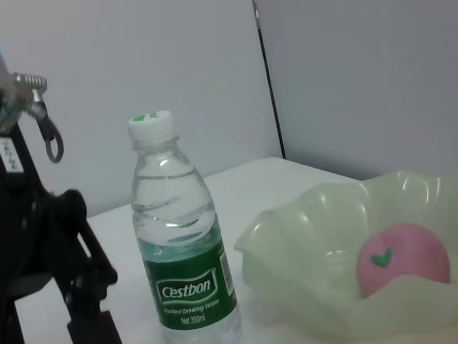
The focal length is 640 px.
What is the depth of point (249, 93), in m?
0.912
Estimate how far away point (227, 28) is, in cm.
87.9
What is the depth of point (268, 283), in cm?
45.1
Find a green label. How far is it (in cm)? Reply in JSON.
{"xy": [177, 259], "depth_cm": 44.0}
